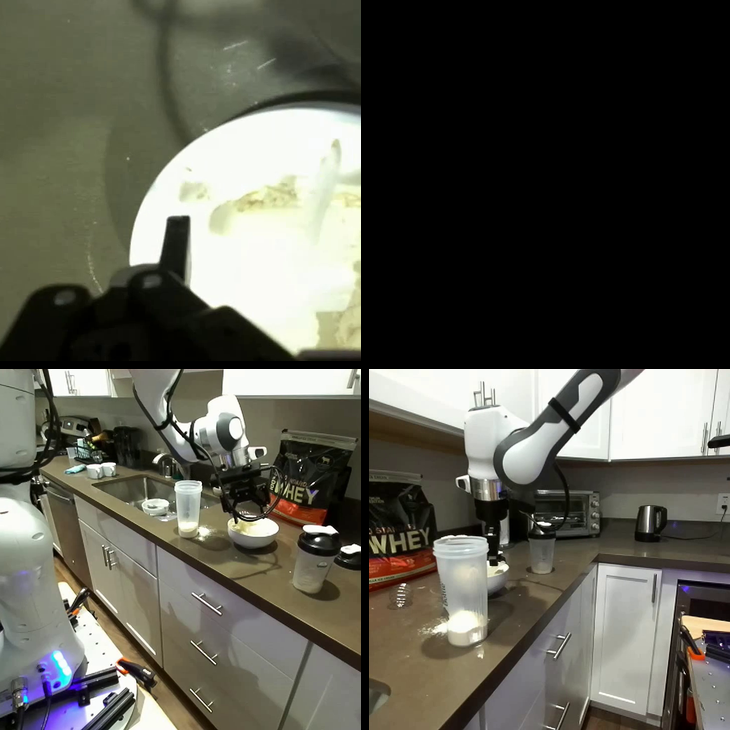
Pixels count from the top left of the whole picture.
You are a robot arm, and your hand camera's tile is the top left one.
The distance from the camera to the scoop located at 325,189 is 8.0 inches.
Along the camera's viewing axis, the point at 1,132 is 13.3 inches out.
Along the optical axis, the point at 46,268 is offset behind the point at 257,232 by 5.8 inches.
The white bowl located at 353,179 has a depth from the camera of 7.7 inches.
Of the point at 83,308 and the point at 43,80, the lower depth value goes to the point at 83,308.
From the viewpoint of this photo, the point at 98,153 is 12.3 inches away.
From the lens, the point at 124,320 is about 4.5 inches away.
